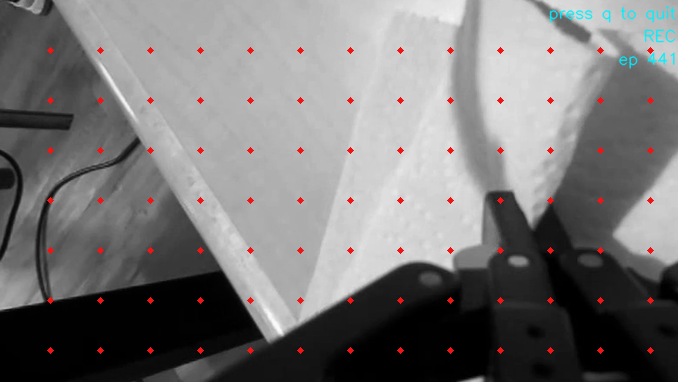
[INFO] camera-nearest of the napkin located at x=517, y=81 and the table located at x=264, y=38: The napkin.
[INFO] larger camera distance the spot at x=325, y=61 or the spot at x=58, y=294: The spot at x=58, y=294.
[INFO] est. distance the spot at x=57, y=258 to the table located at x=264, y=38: 154.9 cm.
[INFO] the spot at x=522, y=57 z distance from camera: 16.1 cm.
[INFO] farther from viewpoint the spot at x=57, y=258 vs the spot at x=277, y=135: The spot at x=57, y=258.
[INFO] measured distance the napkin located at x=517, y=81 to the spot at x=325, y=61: 7.0 cm.
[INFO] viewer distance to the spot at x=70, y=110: 157.2 cm.
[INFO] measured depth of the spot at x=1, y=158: 174.8 cm.
